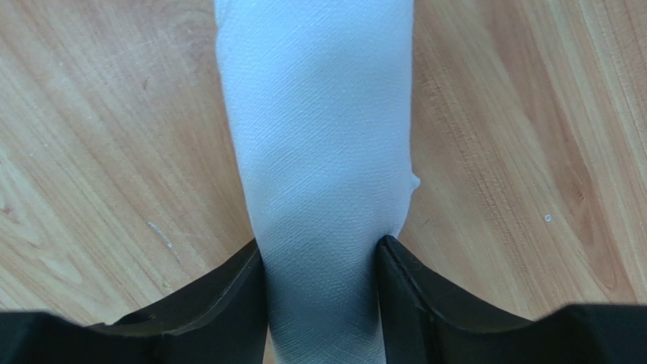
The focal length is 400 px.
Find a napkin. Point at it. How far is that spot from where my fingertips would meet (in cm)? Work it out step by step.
Where the fingertips would meet: at (322, 244), depth ~ 14.9 cm
Napkin: at (315, 117), depth ~ 11.0 cm
Forward = object depth - fingertip depth = 11.0 - 14.9 = -3.9 cm
Right of the fingertips ~ -0.2 cm
Down from the fingertips ~ -4.0 cm
Distance = sqrt(forward**2 + right**2 + down**2) = sqrt((-3.9)**2 + (-0.2)**2 + (-4.0)**2) = 5.6 cm
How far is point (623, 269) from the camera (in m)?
0.176
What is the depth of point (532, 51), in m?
0.143
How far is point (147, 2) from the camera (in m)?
0.125
